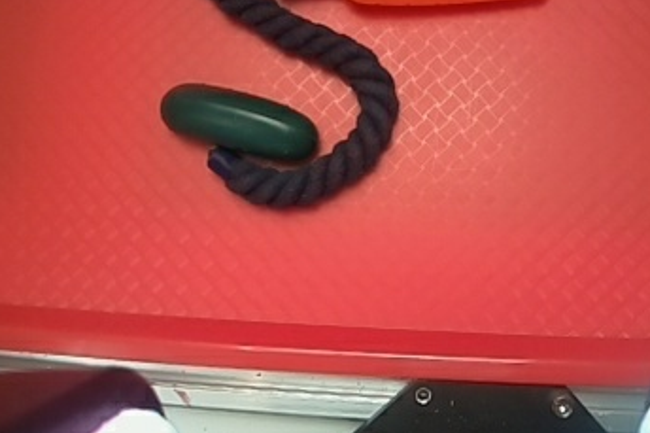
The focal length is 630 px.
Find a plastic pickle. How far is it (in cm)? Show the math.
Position in the image: (239, 123)
Edges: (161, 103), (319, 142)
Size in the image = √((319 − 161)² + (142 − 103)²) = 163 px
Real size ≈ 7.5 cm
Depth = focal length × real size / size in the image = 630 × 7.5 / 163 = 29.0 cm
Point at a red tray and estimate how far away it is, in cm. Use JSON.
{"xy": [607, 248], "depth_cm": 28.2}
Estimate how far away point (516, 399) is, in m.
0.269
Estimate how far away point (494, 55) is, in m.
0.291
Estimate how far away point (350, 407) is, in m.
0.282
